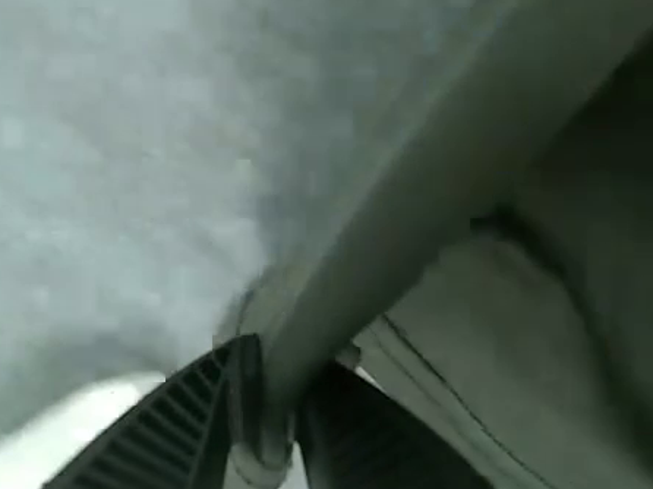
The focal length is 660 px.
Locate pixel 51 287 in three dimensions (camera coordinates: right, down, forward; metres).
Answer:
(-0.096, 0.015, 0.228)

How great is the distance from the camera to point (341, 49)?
7.40 inches

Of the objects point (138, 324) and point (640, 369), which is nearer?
point (640, 369)

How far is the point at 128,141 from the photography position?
21.1 centimetres

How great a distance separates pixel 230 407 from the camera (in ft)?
0.380

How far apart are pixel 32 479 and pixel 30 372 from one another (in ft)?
0.168

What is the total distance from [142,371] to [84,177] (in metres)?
0.068

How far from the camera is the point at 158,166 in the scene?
0.209 m

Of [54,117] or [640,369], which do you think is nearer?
[640,369]

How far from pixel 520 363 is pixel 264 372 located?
0.256ft

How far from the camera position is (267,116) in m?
0.197

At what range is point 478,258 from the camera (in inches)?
6.70

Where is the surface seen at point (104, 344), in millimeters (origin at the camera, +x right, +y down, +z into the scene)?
(-76, 35, 226)

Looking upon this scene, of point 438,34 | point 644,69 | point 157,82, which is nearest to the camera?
point 644,69

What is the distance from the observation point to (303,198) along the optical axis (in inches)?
7.78

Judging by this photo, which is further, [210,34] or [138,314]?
[138,314]

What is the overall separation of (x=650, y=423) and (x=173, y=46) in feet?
0.555

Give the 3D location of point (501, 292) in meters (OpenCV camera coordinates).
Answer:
(0.045, 0.012, 0.171)

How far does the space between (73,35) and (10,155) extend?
0.048 metres

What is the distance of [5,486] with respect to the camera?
20.1cm

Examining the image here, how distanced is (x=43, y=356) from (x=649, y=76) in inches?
8.18

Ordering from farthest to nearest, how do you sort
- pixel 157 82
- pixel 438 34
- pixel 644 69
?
pixel 157 82
pixel 438 34
pixel 644 69

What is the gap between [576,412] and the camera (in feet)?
0.555
